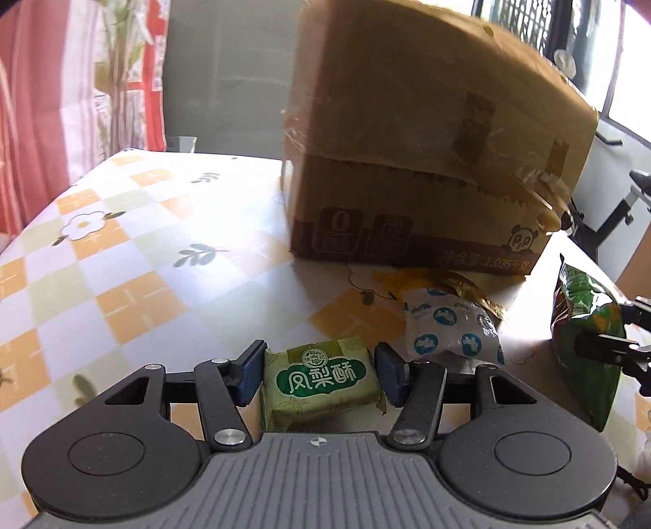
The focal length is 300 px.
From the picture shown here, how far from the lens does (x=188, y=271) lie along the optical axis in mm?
221

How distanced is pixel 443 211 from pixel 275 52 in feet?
4.246

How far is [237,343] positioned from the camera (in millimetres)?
180

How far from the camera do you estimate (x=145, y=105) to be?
0.520m

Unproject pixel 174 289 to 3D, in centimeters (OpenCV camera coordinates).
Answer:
(-10.5, 1.0, 20.4)

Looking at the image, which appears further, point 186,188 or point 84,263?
point 186,188

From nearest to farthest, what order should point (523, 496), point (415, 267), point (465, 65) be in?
point (523, 496)
point (465, 65)
point (415, 267)

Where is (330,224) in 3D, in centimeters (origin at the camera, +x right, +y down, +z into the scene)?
(0.9, -3.9, 23.5)

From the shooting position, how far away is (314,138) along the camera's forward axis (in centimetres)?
19.0

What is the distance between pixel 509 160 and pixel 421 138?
0.089 meters

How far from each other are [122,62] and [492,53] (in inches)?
23.27

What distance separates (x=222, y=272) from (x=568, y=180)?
34.5 centimetres

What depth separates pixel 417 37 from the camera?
14.5 cm

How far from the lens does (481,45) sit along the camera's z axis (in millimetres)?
144

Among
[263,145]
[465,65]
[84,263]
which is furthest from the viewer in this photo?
[263,145]

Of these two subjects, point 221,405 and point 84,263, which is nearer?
point 221,405

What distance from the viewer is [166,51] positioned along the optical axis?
0.949 meters

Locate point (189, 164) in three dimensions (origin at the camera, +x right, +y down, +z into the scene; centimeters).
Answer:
(-18.9, -16.1, 39.4)

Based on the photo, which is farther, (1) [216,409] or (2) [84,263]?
(2) [84,263]

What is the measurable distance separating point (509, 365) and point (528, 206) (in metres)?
0.153

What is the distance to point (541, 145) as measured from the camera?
197 millimetres

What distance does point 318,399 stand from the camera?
11.9cm

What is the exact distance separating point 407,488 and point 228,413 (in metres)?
0.046
